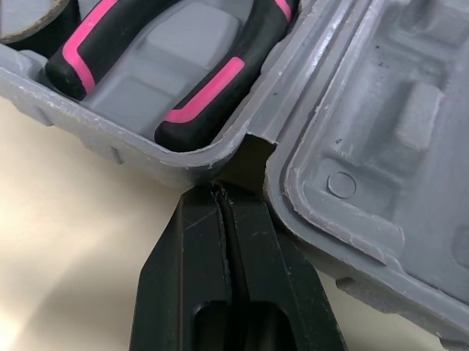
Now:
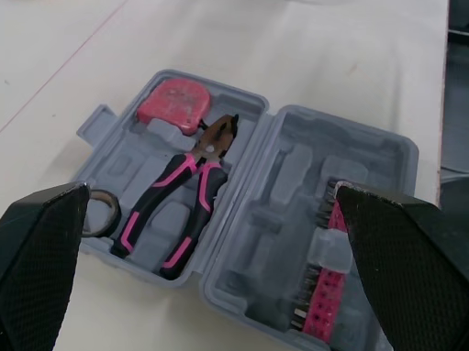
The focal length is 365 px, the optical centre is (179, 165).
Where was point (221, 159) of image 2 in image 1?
out of view
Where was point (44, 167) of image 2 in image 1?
out of view
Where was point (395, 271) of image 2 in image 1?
on the gripper
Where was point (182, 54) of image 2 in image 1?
out of view
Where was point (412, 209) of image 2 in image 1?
on the gripper
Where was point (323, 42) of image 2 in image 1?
out of view
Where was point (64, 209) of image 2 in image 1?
on the gripper
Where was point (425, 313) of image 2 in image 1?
on the gripper
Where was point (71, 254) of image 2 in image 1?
on the gripper
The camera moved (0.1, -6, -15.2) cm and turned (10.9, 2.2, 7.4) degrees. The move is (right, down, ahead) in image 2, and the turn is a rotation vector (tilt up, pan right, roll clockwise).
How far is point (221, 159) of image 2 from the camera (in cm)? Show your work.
Match in image 1: out of view, so can't triangulate
Depth by eye ≈ 30.4 cm
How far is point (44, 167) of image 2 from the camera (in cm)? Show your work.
Match in image 1: out of view, so can't triangulate
Depth by eye ≈ 32.6 cm
